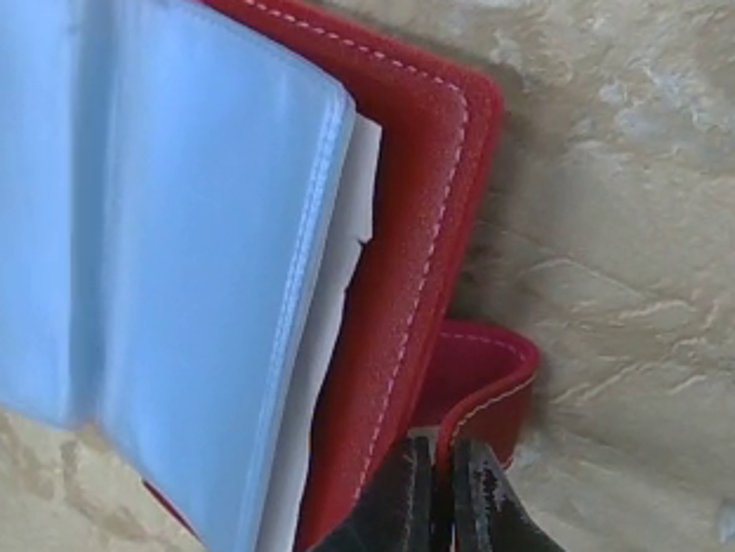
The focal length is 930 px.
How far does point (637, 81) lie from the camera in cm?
13.8

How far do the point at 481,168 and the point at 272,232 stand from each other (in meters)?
0.034

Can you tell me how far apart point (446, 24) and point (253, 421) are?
0.230 ft

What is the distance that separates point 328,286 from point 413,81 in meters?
0.033

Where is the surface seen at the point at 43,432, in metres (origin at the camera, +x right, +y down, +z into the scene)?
(-0.077, 0.038, 0.226)

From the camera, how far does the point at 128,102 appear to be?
6.54 inches

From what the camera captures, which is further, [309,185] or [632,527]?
[632,527]

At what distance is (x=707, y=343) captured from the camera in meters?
0.145

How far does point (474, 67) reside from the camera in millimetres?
149

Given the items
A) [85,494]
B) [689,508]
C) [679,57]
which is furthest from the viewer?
[85,494]

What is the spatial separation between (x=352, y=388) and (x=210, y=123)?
48 millimetres

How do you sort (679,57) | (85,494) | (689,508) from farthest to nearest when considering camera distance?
(85,494) > (689,508) > (679,57)

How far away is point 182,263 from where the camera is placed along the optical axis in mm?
163

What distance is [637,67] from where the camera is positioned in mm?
137

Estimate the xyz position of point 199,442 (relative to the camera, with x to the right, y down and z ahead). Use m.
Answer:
(-0.029, 0.029, 0.165)

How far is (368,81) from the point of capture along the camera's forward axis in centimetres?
14.5

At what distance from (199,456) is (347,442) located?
3.0cm

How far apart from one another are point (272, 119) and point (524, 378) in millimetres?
58

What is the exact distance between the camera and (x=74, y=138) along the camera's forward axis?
0.561 ft

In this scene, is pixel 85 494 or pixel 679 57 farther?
pixel 85 494

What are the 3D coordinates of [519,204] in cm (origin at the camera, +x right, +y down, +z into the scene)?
(2.5, -1.2, 15.2)

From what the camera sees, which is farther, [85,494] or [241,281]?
[85,494]

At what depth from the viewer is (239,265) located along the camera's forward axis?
152 millimetres
